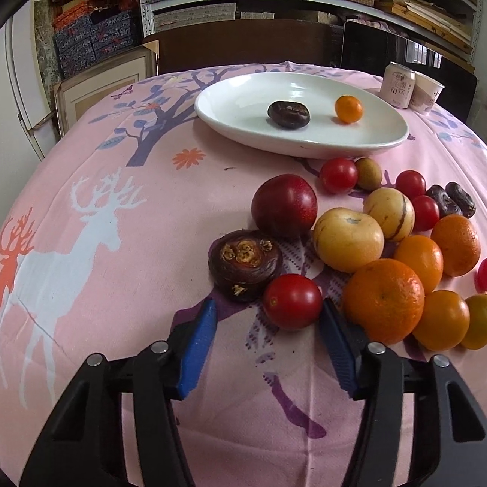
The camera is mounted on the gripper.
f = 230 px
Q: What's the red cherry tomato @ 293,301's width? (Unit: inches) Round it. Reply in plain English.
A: To grasp the red cherry tomato @ 293,301, the gripper must open about 1 inch.
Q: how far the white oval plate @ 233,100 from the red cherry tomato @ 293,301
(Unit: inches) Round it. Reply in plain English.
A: Measured point to point, the white oval plate @ 233,100 and the red cherry tomato @ 293,301 are 11 inches apart.
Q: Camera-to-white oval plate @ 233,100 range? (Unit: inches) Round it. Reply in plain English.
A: In camera coordinates, the white oval plate @ 233,100 has a depth of 10 inches.
